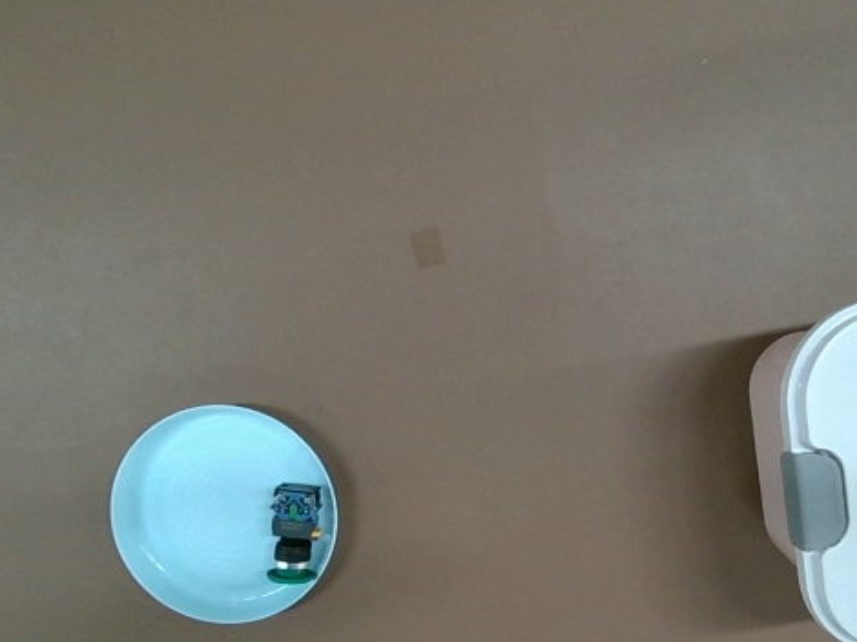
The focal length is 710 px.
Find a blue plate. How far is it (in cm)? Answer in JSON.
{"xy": [194, 484], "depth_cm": 58.8}
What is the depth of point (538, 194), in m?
0.565
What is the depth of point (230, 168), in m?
0.556
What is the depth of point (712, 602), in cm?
61.9
